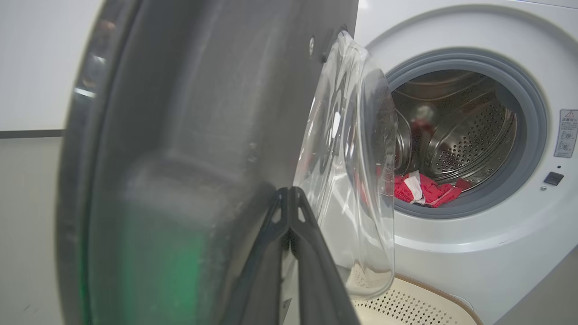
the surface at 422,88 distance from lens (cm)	67
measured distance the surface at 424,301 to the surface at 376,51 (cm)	60
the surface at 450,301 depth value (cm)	52
